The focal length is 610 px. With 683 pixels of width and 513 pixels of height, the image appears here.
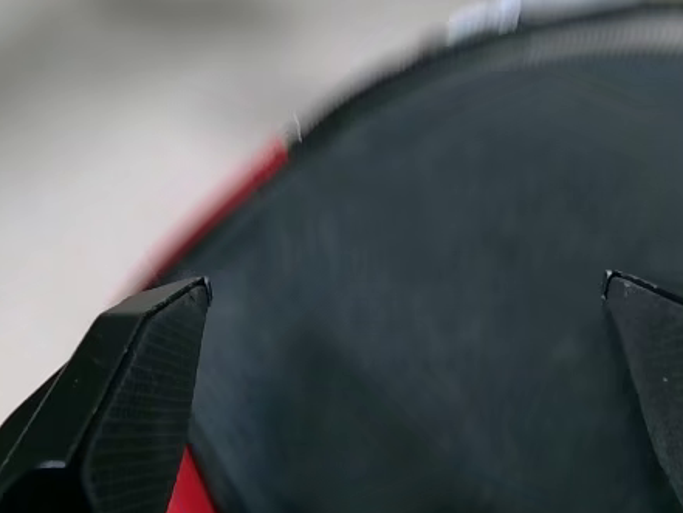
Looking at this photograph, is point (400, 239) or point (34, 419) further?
point (400, 239)

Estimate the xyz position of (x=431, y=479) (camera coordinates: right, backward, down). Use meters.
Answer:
(0.015, -0.100, 0.036)

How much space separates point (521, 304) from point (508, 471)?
0.101ft

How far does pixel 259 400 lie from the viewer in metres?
0.113

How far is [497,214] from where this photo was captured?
12.4 cm

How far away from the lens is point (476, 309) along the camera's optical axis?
116 mm

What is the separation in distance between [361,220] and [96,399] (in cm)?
7.5

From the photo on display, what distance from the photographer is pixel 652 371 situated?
8.9cm

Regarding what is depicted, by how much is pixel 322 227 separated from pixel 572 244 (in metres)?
0.052

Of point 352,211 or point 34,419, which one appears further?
point 352,211

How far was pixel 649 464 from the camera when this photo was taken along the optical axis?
0.300ft

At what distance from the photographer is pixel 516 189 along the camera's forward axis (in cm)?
12.7

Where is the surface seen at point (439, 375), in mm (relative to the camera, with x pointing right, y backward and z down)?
(18, -110, 21)

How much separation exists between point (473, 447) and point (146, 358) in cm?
5.7

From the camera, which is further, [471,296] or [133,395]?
[471,296]

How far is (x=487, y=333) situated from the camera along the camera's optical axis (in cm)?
11.3

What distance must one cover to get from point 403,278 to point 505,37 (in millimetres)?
79

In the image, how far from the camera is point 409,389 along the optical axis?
11.0 centimetres

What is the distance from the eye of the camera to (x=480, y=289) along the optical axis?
11.8 centimetres

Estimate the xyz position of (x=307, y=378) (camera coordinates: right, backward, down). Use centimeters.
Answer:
(-0.6, -11.3, 2.3)

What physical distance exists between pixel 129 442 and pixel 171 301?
0.078ft
